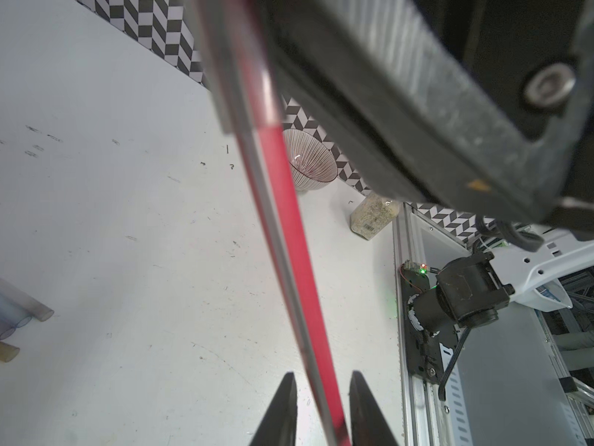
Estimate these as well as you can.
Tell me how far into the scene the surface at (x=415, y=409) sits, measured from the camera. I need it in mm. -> around 321 mm
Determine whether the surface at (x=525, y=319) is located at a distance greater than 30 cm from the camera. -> yes
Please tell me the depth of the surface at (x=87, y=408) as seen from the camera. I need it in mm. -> around 193 mm
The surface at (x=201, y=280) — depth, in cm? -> around 28.9 cm
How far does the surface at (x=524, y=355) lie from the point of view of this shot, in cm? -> around 52.0 cm
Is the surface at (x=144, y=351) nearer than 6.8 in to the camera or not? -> no
